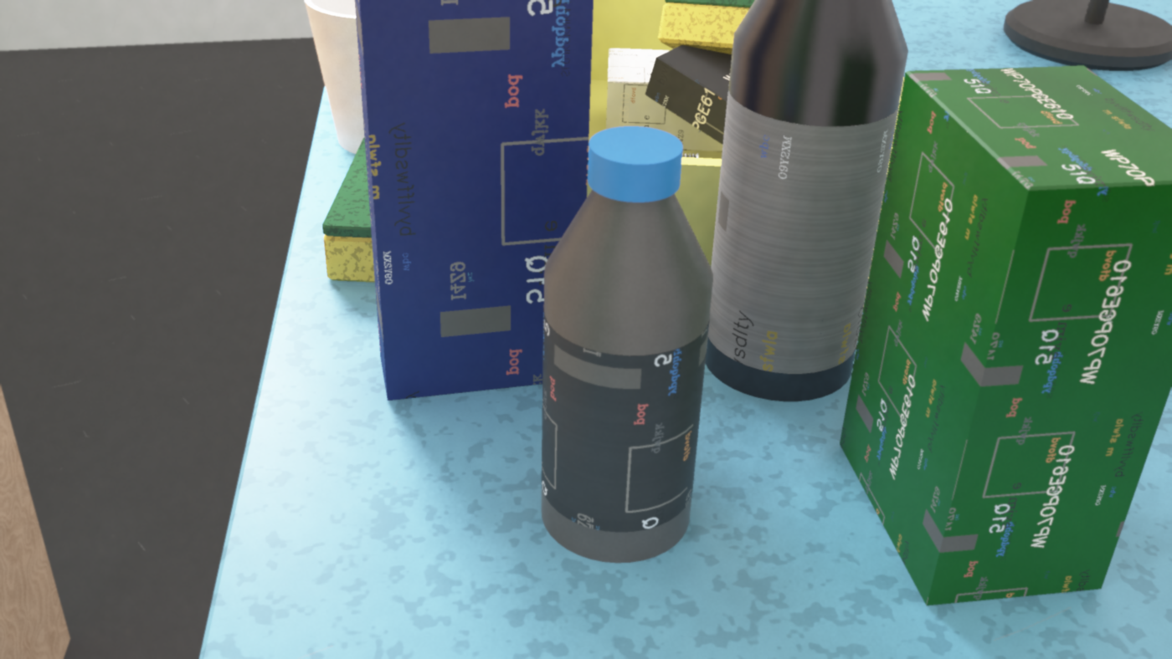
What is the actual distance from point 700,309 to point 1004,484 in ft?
0.384

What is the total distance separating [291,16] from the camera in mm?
2997

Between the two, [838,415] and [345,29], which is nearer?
[838,415]

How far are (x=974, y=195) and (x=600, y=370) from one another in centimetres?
13.1

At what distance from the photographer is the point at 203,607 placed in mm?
1400

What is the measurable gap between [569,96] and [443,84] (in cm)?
4.9

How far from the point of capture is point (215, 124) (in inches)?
100.95

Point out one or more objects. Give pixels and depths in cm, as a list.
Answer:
- box (1014, 329): 37.3 cm

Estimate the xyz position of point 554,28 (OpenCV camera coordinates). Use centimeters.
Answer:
(-1.2, -11.2, 45.7)

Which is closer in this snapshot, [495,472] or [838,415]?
[495,472]

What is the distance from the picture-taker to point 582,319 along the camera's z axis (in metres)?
0.398

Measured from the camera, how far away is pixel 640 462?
0.424 metres

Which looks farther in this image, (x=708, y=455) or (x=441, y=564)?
(x=708, y=455)

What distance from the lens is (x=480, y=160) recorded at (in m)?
0.478

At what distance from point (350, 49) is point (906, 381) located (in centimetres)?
39.9

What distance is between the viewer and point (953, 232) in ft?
1.295

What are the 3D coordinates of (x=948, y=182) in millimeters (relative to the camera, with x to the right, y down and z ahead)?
(117, -48, 396)

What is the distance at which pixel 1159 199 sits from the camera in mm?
355
